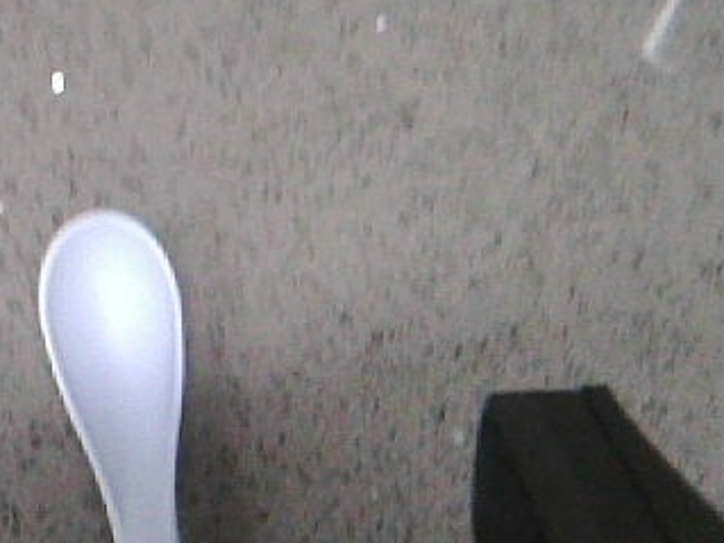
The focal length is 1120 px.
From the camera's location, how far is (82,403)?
28.6 centimetres

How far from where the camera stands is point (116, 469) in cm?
27.7

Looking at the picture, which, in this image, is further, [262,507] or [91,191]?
[91,191]

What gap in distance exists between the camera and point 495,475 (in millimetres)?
108

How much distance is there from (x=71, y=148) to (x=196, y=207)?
1.68 inches

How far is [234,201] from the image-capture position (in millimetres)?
327

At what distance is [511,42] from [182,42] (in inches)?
4.08

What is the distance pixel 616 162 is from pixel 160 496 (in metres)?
0.167

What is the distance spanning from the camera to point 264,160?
0.333 metres

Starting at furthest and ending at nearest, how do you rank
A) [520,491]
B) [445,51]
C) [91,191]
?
[445,51] → [91,191] → [520,491]

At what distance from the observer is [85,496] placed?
28.9 cm

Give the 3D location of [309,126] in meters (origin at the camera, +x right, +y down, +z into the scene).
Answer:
(-0.016, -0.044, 0.339)

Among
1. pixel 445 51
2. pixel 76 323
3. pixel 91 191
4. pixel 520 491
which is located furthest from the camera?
pixel 445 51

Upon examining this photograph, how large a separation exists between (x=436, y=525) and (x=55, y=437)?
10.1cm

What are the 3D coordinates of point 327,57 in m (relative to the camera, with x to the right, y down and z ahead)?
(-0.010, -0.067, 0.350)

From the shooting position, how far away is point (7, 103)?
0.331 metres

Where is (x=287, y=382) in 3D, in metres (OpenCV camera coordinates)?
(-0.020, 0.030, 0.307)

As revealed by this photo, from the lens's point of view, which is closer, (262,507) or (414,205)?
(262,507)

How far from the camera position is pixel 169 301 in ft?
0.971

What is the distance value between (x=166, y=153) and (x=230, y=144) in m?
0.019

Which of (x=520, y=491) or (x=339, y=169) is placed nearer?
(x=520, y=491)

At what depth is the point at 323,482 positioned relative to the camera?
298 mm

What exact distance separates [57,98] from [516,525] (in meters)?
0.265
